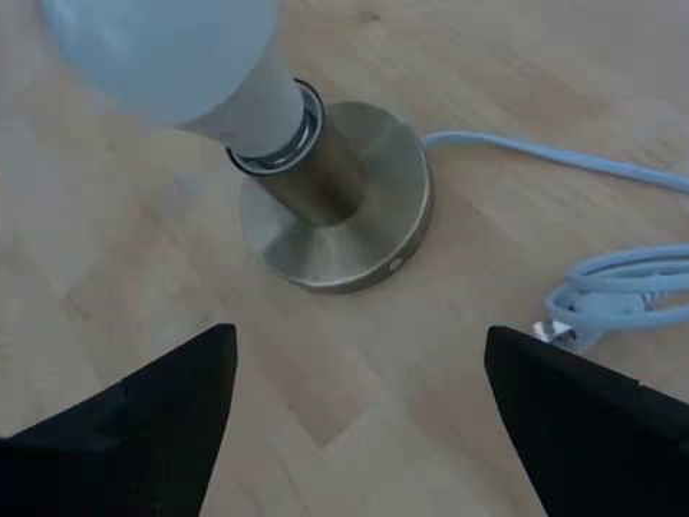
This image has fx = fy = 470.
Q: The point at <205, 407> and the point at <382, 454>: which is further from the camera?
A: The point at <382, 454>
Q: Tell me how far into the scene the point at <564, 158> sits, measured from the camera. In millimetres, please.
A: 216 mm
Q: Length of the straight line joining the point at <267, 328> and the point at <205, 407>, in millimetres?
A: 157 mm
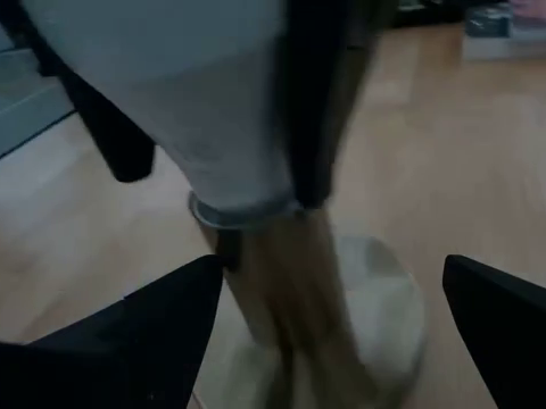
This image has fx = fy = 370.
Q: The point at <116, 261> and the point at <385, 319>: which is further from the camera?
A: The point at <116, 261>
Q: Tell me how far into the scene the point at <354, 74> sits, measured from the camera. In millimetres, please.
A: 80 mm
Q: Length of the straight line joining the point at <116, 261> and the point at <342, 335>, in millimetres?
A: 154 mm
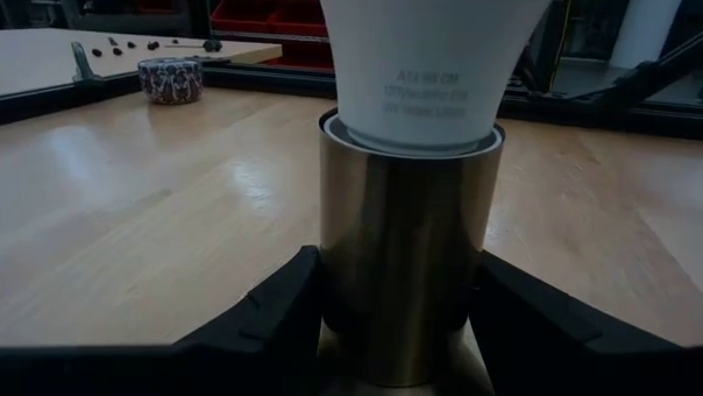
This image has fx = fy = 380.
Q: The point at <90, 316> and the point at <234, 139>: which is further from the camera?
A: The point at <234, 139>
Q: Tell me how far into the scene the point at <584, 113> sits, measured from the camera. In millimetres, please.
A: 356 mm
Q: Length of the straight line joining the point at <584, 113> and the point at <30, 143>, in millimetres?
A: 467 mm
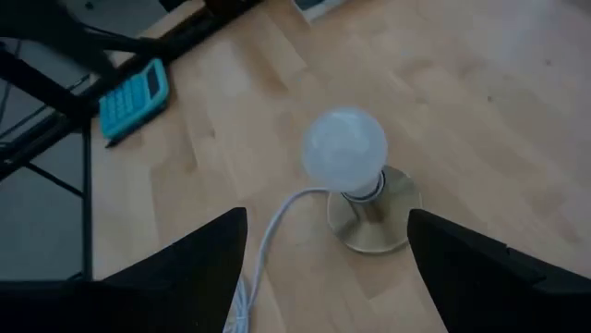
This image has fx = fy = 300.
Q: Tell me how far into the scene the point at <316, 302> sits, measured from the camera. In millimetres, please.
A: 307 mm
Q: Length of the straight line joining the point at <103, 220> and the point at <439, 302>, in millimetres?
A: 532 mm
